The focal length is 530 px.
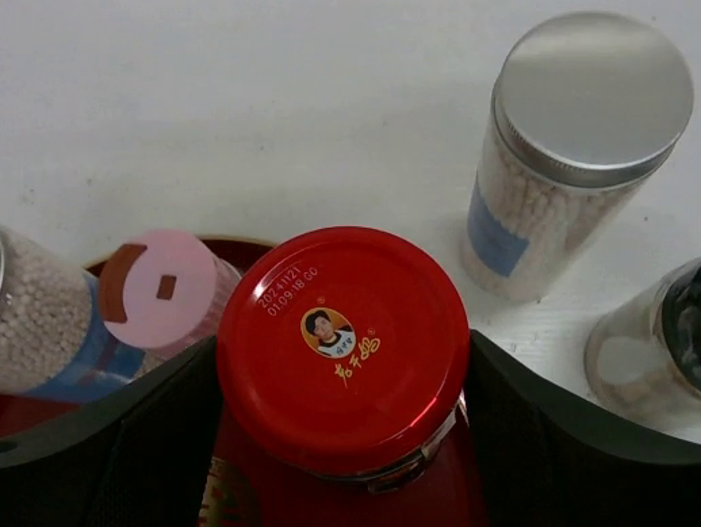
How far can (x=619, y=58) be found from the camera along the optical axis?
163mm

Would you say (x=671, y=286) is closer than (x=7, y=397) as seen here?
Yes

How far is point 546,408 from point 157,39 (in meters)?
0.382

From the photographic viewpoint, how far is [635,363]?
22.4 cm

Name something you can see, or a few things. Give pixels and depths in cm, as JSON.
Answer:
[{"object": "pink-capped bottle", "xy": [163, 291], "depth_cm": 19.6}, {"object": "red-lidded brown jar", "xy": [343, 346], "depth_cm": 13.5}]

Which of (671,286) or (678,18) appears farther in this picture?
(678,18)

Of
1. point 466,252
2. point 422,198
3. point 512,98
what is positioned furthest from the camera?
point 422,198

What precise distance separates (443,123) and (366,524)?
0.233m

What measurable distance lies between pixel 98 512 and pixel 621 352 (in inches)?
8.94

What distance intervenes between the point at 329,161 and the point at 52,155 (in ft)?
0.616

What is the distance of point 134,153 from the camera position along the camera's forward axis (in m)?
0.350

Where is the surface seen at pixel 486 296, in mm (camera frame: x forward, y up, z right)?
(294, -18, 76)

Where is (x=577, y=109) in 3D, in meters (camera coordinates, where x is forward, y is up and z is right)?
(0.159, 0.047, 0.068)

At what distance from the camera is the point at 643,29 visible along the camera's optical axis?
0.166m

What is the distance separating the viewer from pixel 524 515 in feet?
0.291

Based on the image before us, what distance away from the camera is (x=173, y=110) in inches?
14.08

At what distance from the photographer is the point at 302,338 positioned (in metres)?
0.137

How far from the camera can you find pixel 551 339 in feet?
0.928
